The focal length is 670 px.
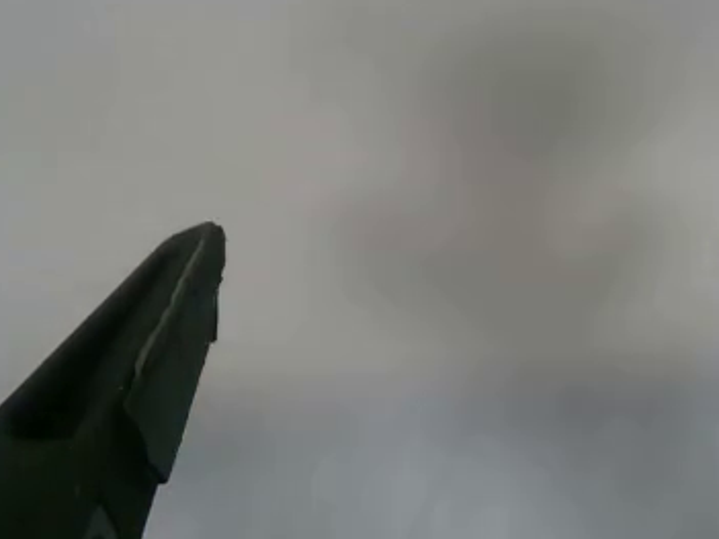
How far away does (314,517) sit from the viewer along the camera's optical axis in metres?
0.766

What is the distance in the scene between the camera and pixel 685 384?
594mm

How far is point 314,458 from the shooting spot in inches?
31.16

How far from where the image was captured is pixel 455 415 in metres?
0.712

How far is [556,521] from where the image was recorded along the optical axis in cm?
62.0

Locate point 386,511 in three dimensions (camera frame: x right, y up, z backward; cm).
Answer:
(3.0, -25.7, -72.1)

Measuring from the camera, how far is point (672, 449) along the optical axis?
58.3 centimetres

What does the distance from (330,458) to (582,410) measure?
29.6 cm

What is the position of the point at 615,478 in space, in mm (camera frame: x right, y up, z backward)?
(238, -194, -603)

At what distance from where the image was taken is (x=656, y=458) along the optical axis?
0.588 meters

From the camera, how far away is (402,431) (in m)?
0.740

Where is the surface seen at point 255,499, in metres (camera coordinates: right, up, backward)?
(-0.121, -0.272, -0.818)

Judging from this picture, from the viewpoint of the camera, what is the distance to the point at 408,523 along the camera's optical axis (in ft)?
2.303
